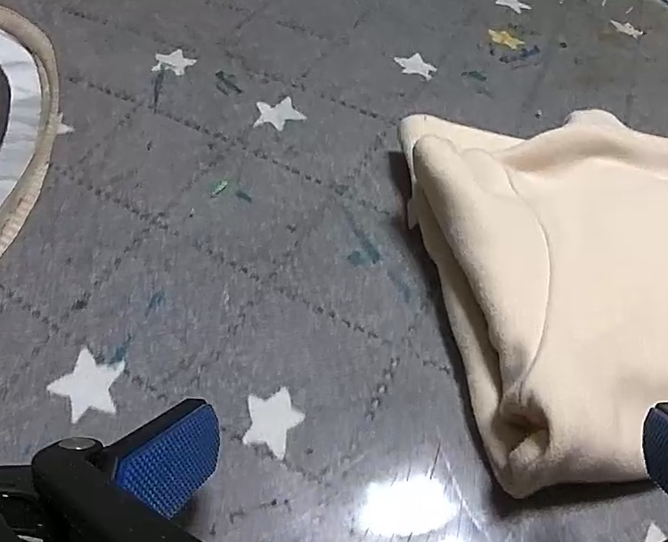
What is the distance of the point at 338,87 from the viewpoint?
0.314 meters

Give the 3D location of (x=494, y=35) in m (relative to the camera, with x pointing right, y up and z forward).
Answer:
(0.095, 0.143, 0.375)

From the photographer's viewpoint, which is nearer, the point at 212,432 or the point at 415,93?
the point at 212,432

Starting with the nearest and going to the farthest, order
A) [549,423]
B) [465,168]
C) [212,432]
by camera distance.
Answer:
[212,432]
[549,423]
[465,168]

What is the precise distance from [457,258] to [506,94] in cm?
15.2

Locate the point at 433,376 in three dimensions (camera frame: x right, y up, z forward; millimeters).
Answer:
(31, -34, 210)

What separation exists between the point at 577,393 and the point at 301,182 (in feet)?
0.462

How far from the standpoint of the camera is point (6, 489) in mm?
90

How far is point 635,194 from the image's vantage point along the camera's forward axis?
9.88 inches

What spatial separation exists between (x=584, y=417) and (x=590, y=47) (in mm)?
301

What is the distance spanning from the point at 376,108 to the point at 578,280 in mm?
140

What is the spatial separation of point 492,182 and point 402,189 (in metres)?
0.042

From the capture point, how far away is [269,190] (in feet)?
0.854

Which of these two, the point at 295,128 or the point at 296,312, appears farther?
the point at 295,128

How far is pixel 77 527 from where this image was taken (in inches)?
3.20

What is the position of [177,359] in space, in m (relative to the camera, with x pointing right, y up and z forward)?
(-0.050, -0.028, 0.205)

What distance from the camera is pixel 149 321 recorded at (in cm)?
21.3

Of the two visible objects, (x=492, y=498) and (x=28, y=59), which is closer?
(x=492, y=498)

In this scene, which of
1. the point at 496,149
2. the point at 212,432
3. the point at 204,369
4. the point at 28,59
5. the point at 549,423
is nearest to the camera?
the point at 212,432

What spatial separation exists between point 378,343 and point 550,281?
2.35 inches

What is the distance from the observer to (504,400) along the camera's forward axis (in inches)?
7.22

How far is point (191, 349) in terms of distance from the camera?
20.8 centimetres

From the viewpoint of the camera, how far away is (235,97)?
0.300m
